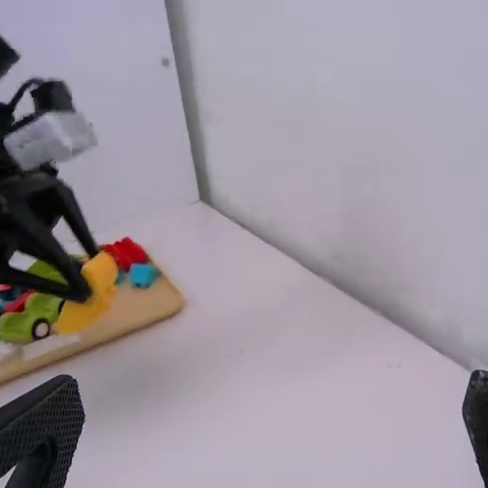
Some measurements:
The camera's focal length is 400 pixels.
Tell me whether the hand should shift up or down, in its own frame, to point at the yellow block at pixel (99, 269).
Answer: down
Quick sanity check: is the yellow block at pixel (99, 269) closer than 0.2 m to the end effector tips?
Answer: no
